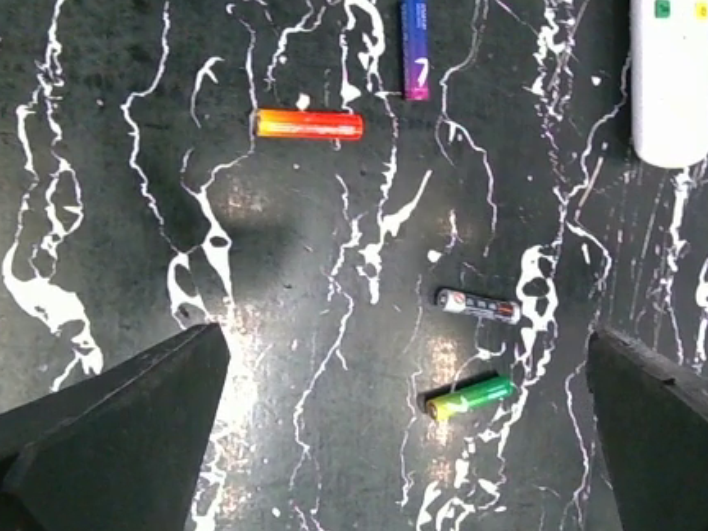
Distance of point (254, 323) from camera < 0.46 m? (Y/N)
Y

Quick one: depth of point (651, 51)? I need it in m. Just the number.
0.299

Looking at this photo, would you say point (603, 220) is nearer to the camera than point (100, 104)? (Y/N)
N

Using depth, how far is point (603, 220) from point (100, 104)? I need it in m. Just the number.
0.244

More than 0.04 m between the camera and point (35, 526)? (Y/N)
Y

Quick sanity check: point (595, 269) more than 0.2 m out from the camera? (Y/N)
Y

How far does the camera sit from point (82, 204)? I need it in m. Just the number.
0.239

